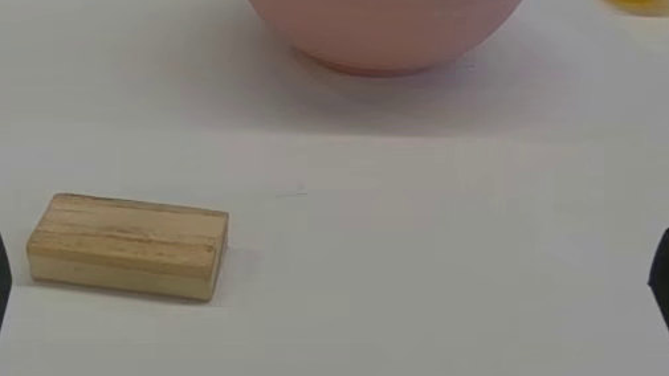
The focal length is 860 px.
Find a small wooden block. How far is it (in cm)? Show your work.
Position in the image: (109, 242)
Edges: (32, 233), (222, 257)
Span in the image = sqrt((222 - 32)^2 + (257 - 233)^2) = 192 px
True span: about 6.2 cm
Distance = focal length * true span / span in the image = 860 * 6.2 / 192 = 27.8 cm
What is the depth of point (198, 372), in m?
0.253
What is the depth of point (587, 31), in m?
0.440
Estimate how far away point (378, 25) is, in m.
0.341
